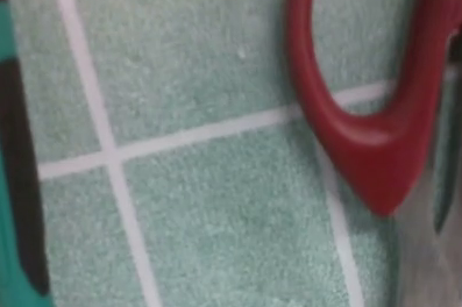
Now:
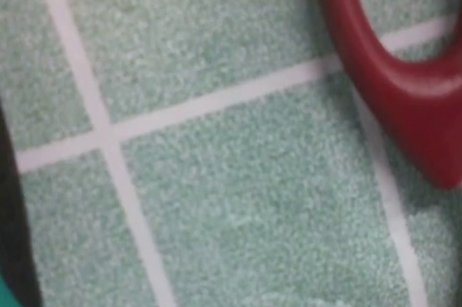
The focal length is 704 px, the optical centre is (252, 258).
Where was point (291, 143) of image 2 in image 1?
[260, 171]
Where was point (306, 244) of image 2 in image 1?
[268, 253]
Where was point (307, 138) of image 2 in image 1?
[273, 168]
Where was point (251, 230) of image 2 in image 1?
[224, 239]
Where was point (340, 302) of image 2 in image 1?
[292, 301]
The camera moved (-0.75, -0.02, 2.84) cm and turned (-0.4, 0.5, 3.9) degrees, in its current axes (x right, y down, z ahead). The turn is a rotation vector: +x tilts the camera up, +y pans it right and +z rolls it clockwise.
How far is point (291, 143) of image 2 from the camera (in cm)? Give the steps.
Same point in image 1: (260, 171)
Lens distortion: small
Without the rotation = (260, 171) rotated by (0.4, -0.5, -3.9) degrees = (248, 166)
Disparity in x = 248 - 291 = -43 px
Pixels from centre = 248 - 252 = -4 px
Depth = (focal length × move right - pixels from centre × move ahead) / disparity = (704 × (-0.75) - (-4) × 2.84) / (-43) = (-528 - (-11.36)) / (-43) = -516.64 / (-43) = 12.0 cm
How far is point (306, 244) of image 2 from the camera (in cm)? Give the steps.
Same point in image 1: (268, 253)
Lens distortion: small
Without the rotation = (268, 253) rotated by (0.4, -0.5, -3.9) degrees = (261, 247)
Disparity in x = 261 - 306 = -45 px
Pixels from centre = 261 - 252 = 9 px
Depth = (focal length × move right - pixels from centre × move ahead) / disparity = (704 × (-0.75) - 9 × 2.84) / (-45) = (-528 - 25.56) / (-45) = -553.56 / (-45) = 12.3 cm
